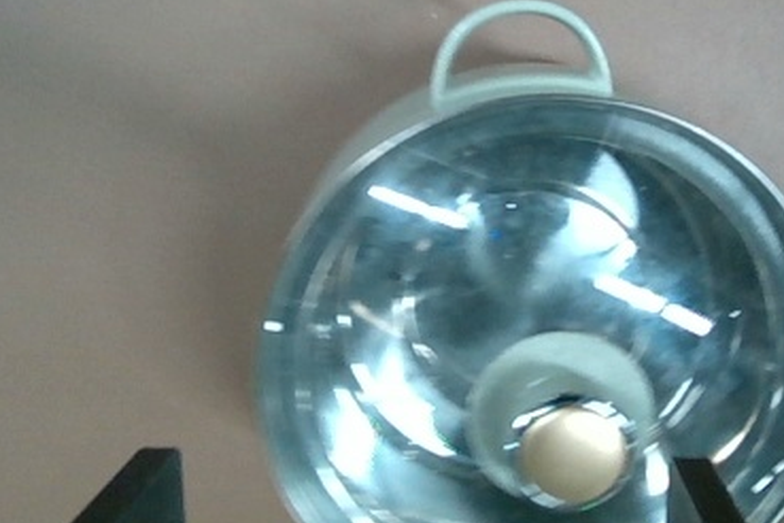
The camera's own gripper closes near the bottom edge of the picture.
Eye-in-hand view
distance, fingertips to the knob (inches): 5.0
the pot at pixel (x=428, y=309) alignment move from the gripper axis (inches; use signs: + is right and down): [-0.7, 1.0]
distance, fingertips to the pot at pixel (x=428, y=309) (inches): 10.6
